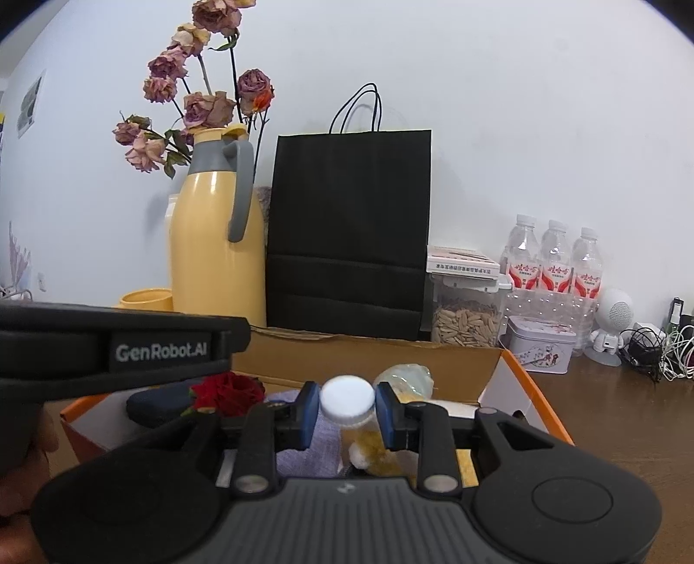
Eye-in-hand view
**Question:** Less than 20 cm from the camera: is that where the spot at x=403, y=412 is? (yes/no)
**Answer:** Yes.

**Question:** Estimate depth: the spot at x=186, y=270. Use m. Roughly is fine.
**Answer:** 0.38

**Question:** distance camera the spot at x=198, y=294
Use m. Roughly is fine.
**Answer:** 0.39

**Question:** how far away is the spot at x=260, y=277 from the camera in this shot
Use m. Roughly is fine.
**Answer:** 0.44

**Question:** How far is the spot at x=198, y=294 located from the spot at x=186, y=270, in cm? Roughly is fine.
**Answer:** 4

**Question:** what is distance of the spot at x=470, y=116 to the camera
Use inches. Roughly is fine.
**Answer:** 18

